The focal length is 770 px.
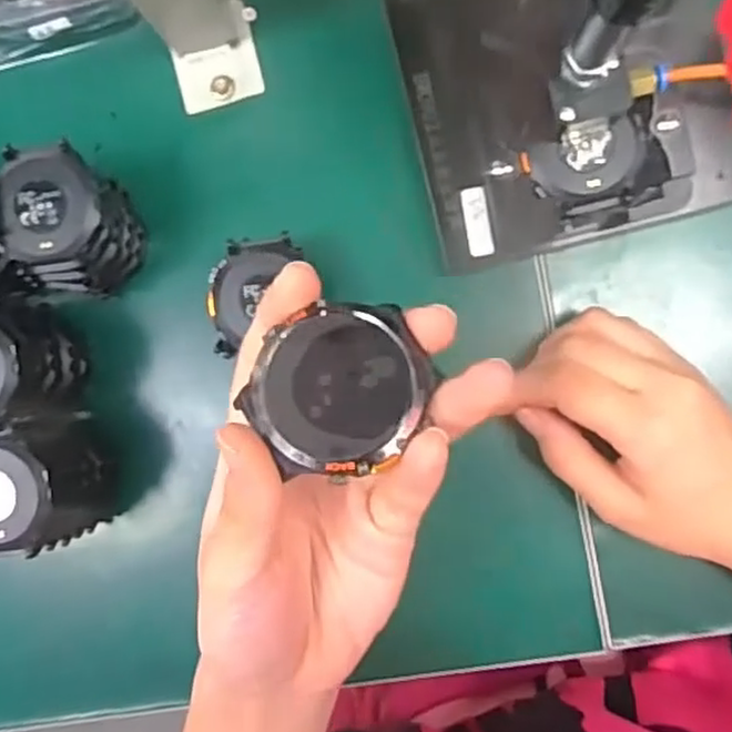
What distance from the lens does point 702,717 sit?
372 mm

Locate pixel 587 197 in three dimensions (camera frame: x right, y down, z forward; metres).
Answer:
(0.094, -0.071, 0.334)

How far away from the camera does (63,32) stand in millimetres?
367

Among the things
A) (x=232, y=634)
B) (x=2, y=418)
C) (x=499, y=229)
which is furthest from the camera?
(x=499, y=229)

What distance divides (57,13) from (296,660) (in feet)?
1.016

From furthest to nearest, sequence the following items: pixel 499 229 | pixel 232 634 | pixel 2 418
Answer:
pixel 499 229 → pixel 2 418 → pixel 232 634

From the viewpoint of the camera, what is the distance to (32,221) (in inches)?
12.62

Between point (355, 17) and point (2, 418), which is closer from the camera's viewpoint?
point (2, 418)

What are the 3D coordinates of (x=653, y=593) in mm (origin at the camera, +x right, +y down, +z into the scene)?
(137, 109, 368)

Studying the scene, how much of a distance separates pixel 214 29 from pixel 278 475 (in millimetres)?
243

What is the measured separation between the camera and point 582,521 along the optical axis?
0.368 metres

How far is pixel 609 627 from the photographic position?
370 millimetres

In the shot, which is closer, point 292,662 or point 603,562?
point 292,662

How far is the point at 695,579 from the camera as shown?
0.365m

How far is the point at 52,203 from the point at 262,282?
9.3 centimetres

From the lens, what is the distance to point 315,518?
254 millimetres

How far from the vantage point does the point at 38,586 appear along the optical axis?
3.252 feet

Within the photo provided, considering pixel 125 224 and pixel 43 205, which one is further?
pixel 125 224

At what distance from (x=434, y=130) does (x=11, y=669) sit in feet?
3.230

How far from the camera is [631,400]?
0.307 metres

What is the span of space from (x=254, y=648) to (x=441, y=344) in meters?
0.112

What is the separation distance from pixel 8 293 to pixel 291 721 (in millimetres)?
244

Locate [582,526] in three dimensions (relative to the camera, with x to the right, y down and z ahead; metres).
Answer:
(0.103, 0.076, 0.368)
